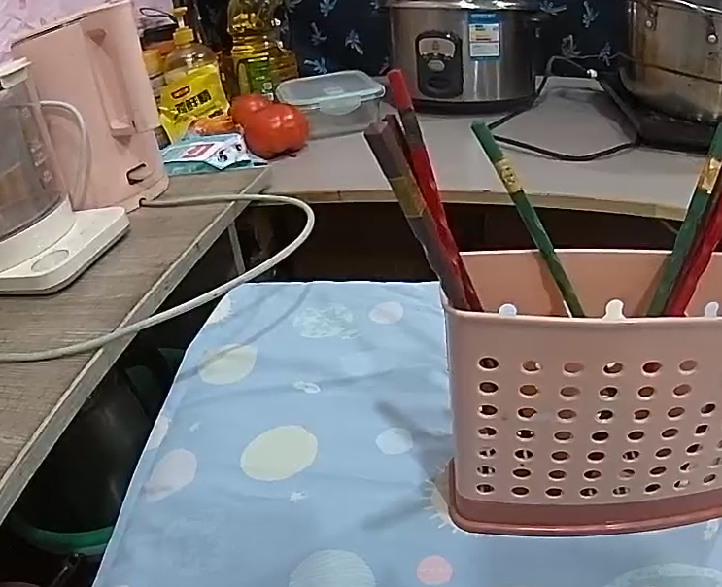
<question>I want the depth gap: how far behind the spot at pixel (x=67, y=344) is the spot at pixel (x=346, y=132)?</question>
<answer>43.7 centimetres</answer>
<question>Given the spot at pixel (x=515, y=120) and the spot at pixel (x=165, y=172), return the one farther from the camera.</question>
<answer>The spot at pixel (x=515, y=120)</answer>
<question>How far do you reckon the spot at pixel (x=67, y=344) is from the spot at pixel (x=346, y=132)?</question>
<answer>55.4 centimetres</answer>
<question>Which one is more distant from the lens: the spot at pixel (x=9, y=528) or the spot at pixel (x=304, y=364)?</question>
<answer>The spot at pixel (x=9, y=528)</answer>
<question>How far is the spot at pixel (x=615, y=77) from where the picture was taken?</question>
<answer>92.1 centimetres</answer>
